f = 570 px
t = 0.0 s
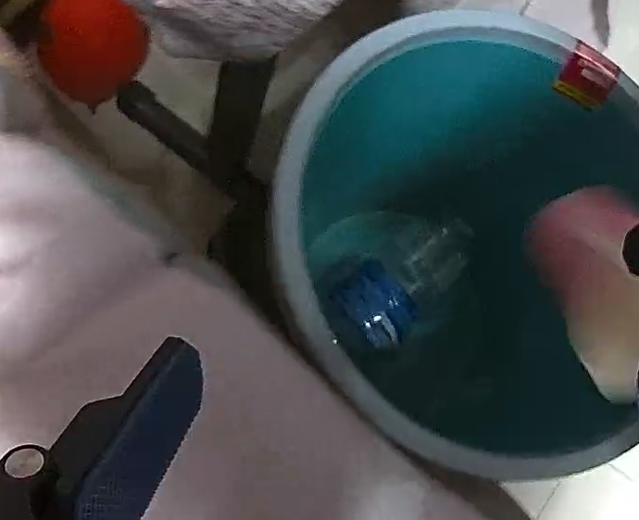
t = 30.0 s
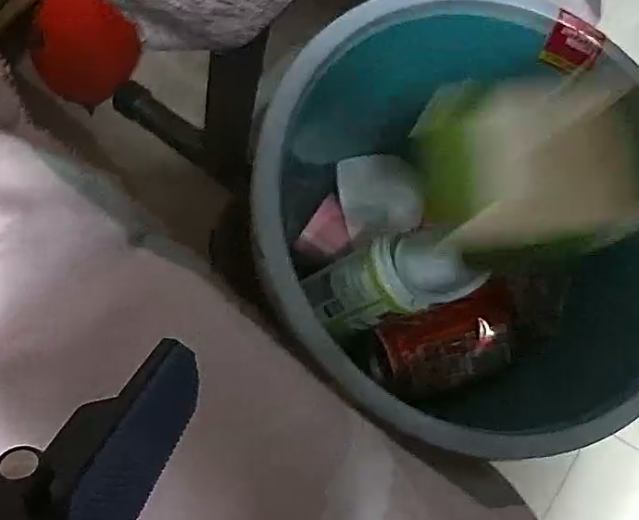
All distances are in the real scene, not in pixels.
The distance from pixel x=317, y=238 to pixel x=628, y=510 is fifty-six centimetres.
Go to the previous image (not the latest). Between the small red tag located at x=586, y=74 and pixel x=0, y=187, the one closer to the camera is pixel x=0, y=187.
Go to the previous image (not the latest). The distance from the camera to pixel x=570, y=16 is fifty-one centimetres.
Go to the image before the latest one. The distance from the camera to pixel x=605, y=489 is sixty-four centimetres.
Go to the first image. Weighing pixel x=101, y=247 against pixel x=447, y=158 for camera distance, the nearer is pixel x=101, y=247.
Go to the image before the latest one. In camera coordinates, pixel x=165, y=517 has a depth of thirteen centimetres.
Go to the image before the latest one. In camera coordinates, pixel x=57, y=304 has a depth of fourteen centimetres.
